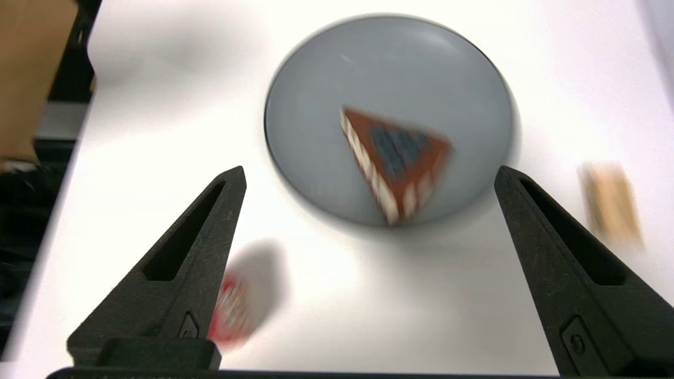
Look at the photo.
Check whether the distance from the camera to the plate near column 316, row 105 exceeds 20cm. yes
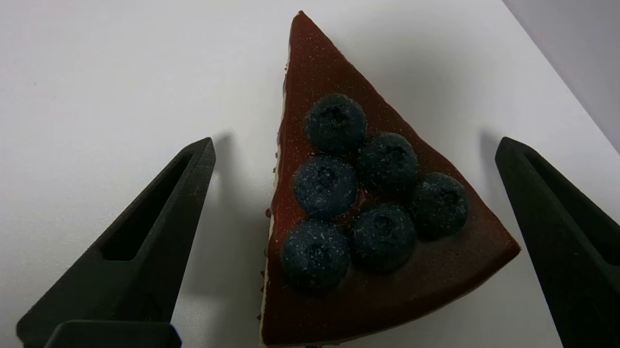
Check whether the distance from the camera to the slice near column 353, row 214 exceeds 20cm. no
